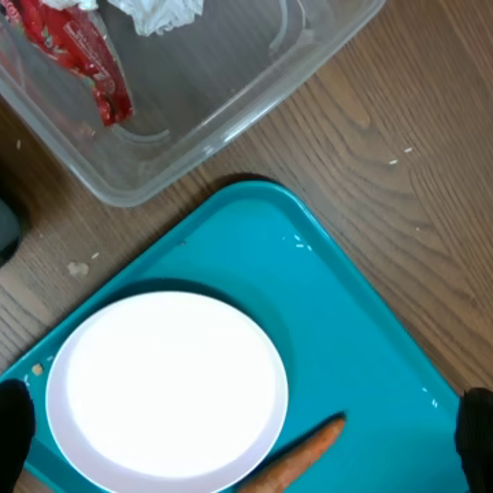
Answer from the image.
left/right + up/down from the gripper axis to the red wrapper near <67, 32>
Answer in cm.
Go 10.6 centimetres to the left and 7.2 centimetres up.
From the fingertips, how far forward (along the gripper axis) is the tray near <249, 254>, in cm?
23.9 centimetres in the pointing direction.
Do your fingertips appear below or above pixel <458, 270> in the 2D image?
The fingertips appear below pixel <458, 270> in the 2D image.
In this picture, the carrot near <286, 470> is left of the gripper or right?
Pretty sure it's right.
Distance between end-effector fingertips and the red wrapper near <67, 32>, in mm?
Estimated at 255 millimetres.
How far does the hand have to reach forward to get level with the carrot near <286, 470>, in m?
It's 0.185 metres.
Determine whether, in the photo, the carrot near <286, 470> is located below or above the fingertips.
In the photo, the carrot near <286, 470> is below the fingertips.
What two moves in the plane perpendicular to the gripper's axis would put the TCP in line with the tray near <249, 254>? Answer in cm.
To line the gripper up with the tray near <249, 254> in its own frame, it should move 0.2 centimetres to the right and 8.4 centimetres down.
